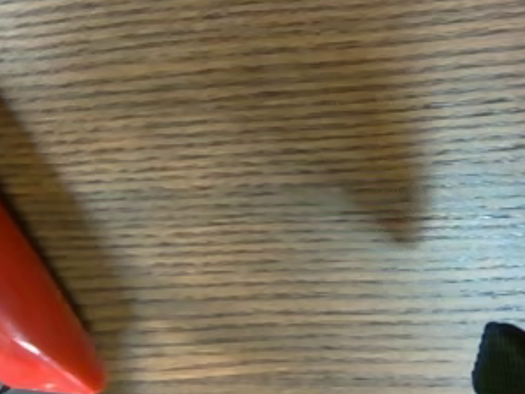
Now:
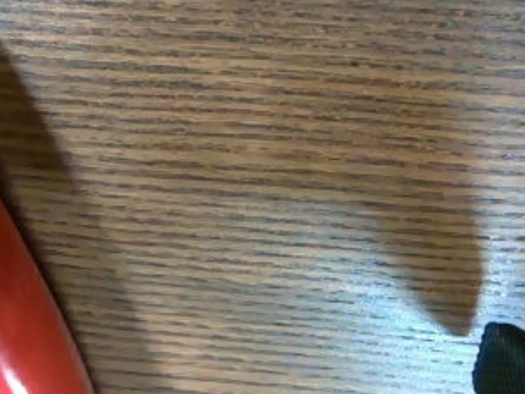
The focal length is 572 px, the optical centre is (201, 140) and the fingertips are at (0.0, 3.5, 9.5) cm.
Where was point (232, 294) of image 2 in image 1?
[168, 200]
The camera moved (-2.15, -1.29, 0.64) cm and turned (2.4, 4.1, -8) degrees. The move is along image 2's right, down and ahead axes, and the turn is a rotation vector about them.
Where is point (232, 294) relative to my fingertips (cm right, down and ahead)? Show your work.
In image 1: (168, 200)
Lens distortion: small
Without the rotation = (168, 200) rotated by (-2.4, -4.1, 8) degrees = (117, 217)
Shift in x = 117 - 232 = -115 px
Pixels from centre = 117 - 201 = -84 px
Depth = (focal length · move right - pixels from centre · move ahead) / shift = (572 · (-2.15) - (-84) · 0.64) / (-115) = (-1229.8 - (-53.76)) / (-115) = -1176.04 / (-115) = 10.2 cm
Right of the camera = (x - centre x) · depth / focal length = (232 - 201) · 10.2 / 572 = 0.6 cm
Down from the camera = (y - centre y) · depth / focal length = (294 - 140) · 10.2 / 572 = 2.7 cm
From the fingertips = (right, down, depth) - fingertips = (0.6, 2.7, 10.2) - (0.0, 3.5, 9.5) = (0.6, -0.8, 0.7) cm
Between the fingers? maybe
